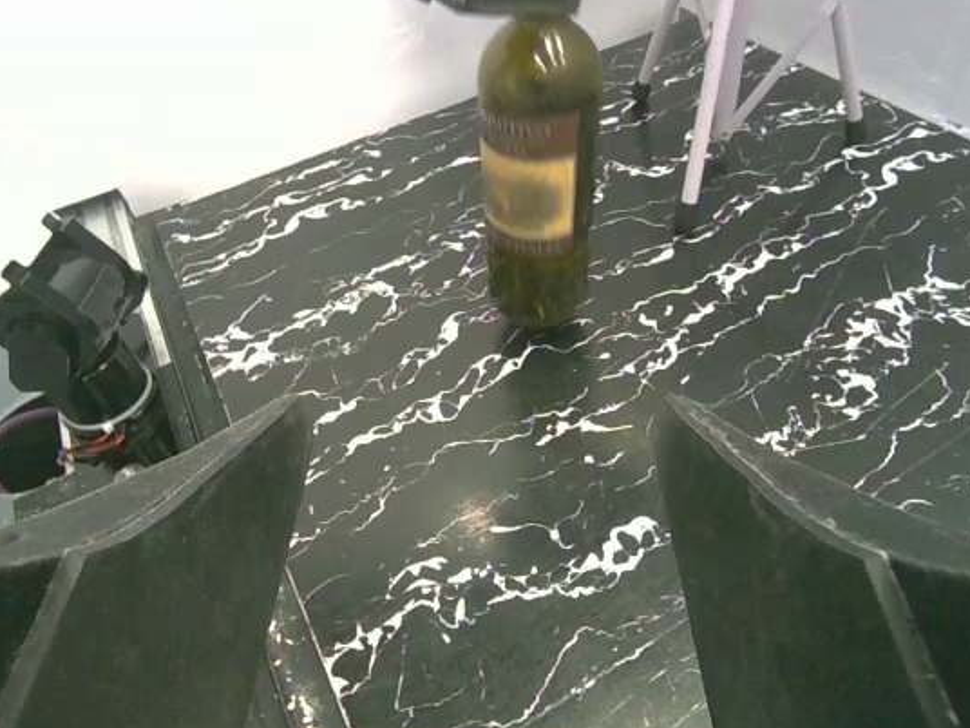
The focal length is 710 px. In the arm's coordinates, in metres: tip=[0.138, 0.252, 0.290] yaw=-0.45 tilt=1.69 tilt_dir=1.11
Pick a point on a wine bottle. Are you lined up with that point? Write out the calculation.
Wine bottle: at (536, 194)
Spot straight below the gripper: below the picture
Offset right in the picture: about 0.018 m
Offset up in the picture: about 0.269 m
Picture right, in the arm's axes = (cos(yaw), sin(yaw)) = (cos(-0.45), sin(-0.45)) = (0.900, -0.435)
Picture up, in the arm's axes = (-sin(yaw), cos(yaw)) = (0.435, 0.900)
Move = offset right * picture right + offset up * picture up = 0.018 * (0.900, -0.435) + 0.269 * (0.435, 0.900) = (0.133, 0.234) m
Goal = tip + move = (0.138, 0.252) + (0.133, 0.234) = (0.271, 0.486) m
Distance to move = sqrt(0.133^2 + 0.234^2) = 0.269 m
Lined up (within 0.02 m)? 0.269 >= 0.02, so no
